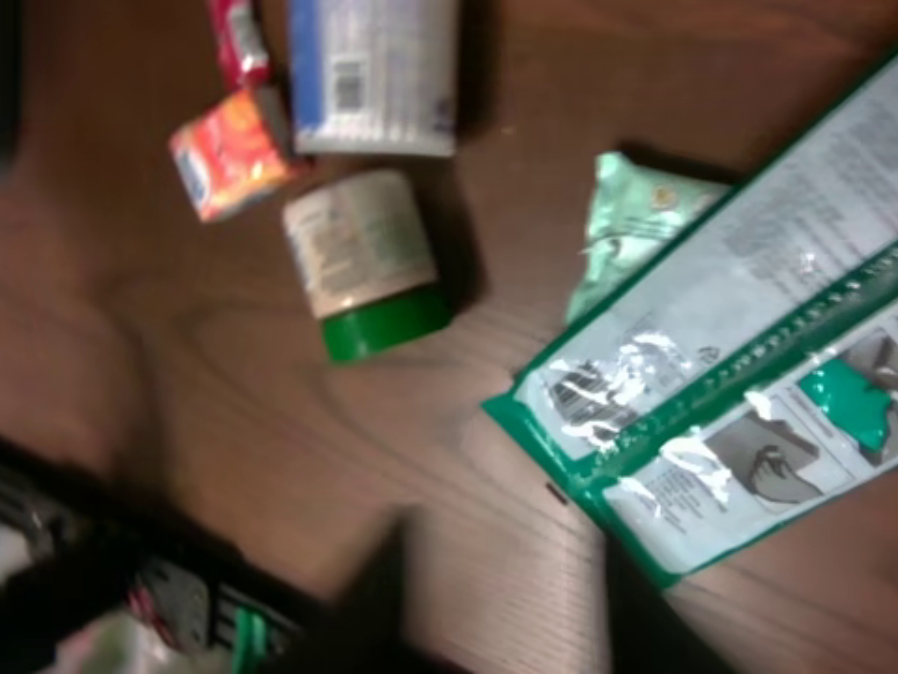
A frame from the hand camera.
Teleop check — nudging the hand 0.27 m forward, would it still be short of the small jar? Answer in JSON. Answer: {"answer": false}
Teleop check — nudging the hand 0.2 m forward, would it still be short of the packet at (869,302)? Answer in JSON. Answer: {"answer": false}
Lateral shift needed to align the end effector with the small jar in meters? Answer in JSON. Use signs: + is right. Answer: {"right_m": -0.067}
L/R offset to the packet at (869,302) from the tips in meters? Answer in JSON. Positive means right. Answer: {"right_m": 0.143}
